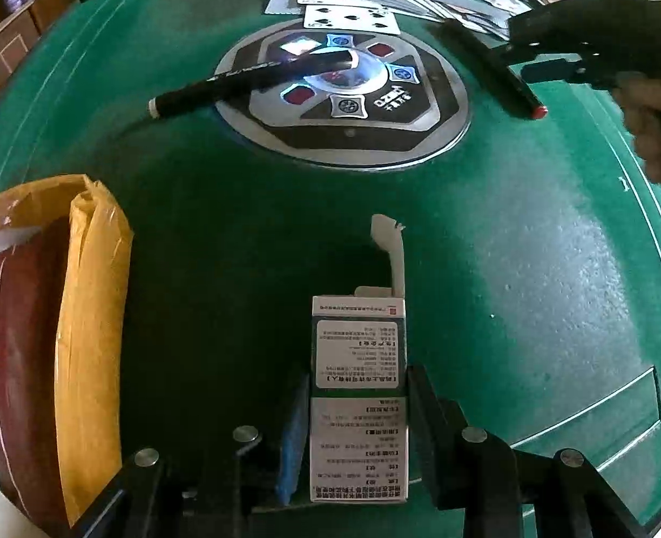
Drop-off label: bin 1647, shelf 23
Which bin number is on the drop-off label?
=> Bin 1647
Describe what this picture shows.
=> A gripper holds a small printed carton over a green table with markers, playing cards and a round grey and black panel, with a yellow-wrapped object at the left.
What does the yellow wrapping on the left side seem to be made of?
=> It seems to be made of shiny plastic or tape.
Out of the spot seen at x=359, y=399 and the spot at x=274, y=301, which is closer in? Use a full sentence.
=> Between the spot seen at x=359, y=399 and the spot at x=274, y=301, the one closer to the camera is the spot seen at x=359, y=399.
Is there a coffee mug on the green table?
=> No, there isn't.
